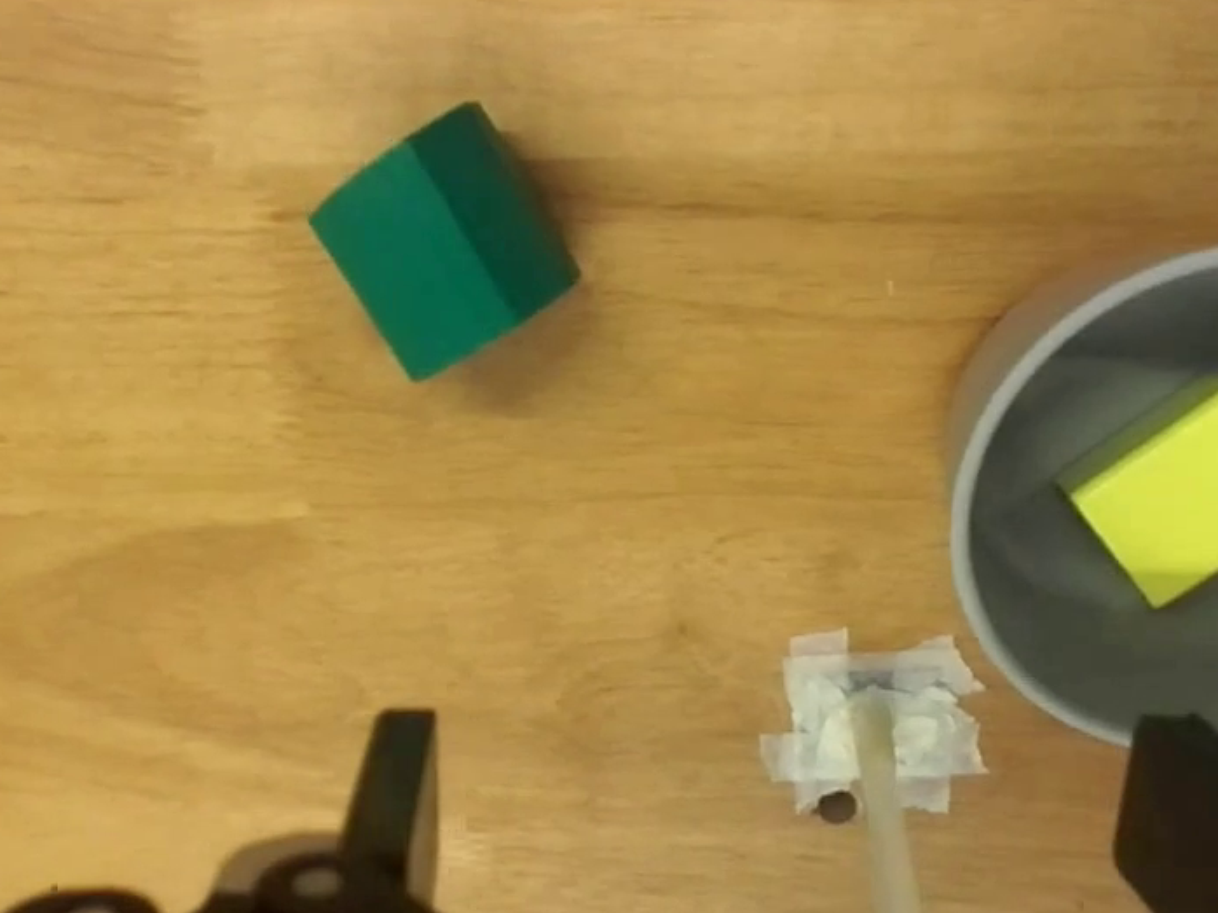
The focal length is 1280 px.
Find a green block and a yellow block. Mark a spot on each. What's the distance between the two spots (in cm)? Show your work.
Green block: at (447, 243), depth: about 23.0 cm
Yellow block: at (1196, 498), depth: about 22.2 cm
Offset in the image plane: about 13.8 cm
Depth offset = 23.0 - 22.2 = 0.8 cm
Distance = sqrt(offset in the image plane^2 + depth offset^2) = sqrt(13.8^2 + 0.8^2) = 13.8 cm
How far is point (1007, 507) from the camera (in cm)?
26.2
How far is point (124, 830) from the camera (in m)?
0.34
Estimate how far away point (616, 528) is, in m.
0.28
